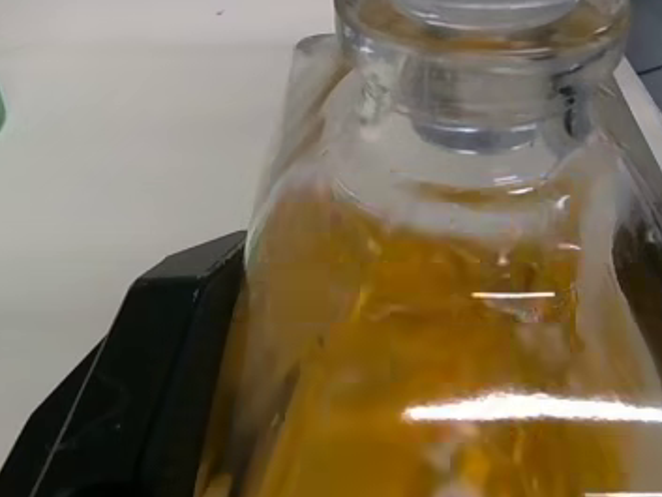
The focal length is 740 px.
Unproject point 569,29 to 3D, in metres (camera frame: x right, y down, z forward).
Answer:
(0.025, -0.023, 0.073)

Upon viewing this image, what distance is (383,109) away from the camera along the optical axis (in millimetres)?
81

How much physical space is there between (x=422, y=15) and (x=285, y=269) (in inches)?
1.19

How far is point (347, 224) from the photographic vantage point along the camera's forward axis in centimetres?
8.1

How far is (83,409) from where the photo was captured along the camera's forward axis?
66mm

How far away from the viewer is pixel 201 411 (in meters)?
0.068

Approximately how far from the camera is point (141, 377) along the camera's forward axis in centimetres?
6.7

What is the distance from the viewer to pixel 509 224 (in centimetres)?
7.8

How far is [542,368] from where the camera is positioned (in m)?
0.072

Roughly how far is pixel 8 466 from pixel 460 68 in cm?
5.5

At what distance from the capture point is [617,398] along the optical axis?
2.75 inches

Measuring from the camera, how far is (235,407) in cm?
7.2

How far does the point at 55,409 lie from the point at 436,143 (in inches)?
1.78

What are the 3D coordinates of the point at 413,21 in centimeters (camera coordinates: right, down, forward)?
(0.8, -2.3, 7.3)

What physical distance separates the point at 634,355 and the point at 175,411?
4.3 centimetres

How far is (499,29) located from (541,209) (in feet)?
0.065

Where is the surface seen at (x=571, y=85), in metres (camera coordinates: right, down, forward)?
(0.026, -0.017, 0.076)
